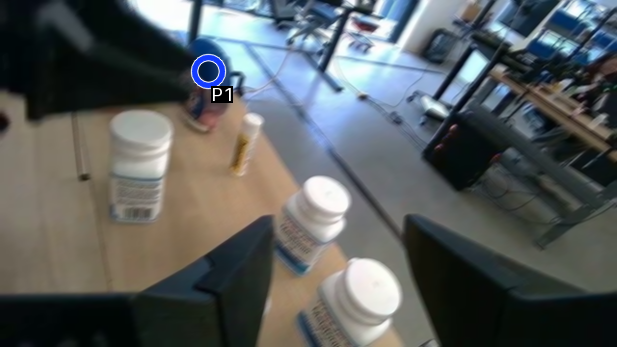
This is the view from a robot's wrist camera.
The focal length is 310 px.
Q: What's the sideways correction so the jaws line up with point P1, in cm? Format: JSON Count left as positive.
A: {"left_cm": 12.1}
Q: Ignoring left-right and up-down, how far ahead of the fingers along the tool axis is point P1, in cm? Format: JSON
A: {"value_cm": 24.3}
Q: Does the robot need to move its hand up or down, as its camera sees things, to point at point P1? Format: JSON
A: {"value": "up"}
